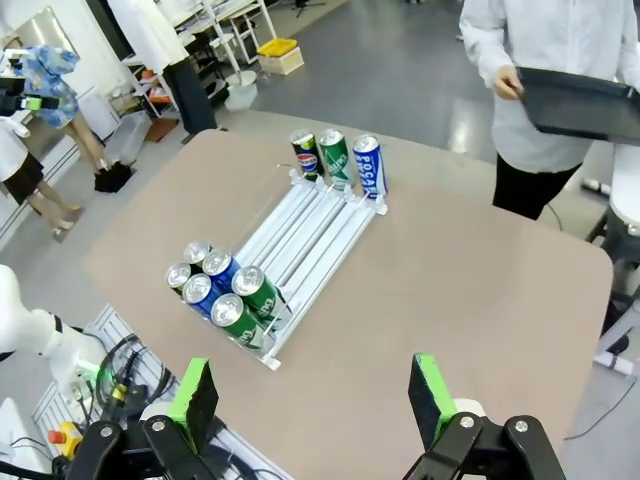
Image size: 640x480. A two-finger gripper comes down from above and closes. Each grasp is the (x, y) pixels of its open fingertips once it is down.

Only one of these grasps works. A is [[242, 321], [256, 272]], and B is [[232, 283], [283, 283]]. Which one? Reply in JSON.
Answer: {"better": "B", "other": "finger_hits_object"}

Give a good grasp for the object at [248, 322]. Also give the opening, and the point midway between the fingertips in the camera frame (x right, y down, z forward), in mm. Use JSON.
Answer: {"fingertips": [[229, 288], [279, 270]], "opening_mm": 88, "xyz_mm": [-104, 46, 556]}

